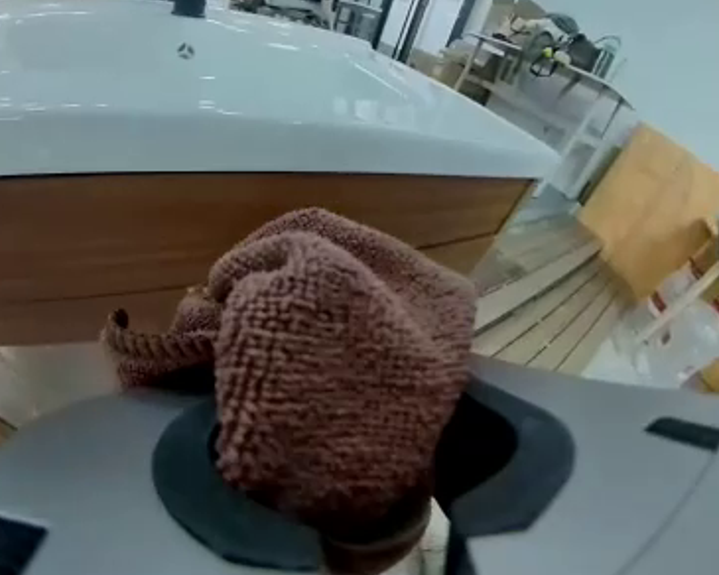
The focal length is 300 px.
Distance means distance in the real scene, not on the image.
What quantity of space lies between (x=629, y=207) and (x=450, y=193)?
85.58 inches

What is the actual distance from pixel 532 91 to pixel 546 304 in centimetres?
155.5

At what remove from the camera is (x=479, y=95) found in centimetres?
198.8

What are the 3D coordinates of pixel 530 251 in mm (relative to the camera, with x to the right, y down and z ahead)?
(830, -143, 1339)

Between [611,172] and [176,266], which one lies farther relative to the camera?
[611,172]

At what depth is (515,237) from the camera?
135.4 cm

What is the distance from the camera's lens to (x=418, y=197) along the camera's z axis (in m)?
0.177

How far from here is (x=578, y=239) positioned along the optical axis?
63.47 inches

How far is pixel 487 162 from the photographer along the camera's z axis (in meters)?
0.178

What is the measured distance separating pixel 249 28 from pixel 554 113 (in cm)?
213.6

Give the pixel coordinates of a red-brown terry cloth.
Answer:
(329,361)

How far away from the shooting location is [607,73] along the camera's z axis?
1065mm

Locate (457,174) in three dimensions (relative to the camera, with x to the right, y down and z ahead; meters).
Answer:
(0.063, -0.069, 0.174)

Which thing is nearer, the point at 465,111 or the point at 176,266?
the point at 176,266

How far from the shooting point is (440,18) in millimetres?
2508

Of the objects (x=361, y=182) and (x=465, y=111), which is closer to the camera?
(x=361, y=182)

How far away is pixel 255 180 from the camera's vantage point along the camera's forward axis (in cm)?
11.9

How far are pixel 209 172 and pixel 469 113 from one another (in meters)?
0.232
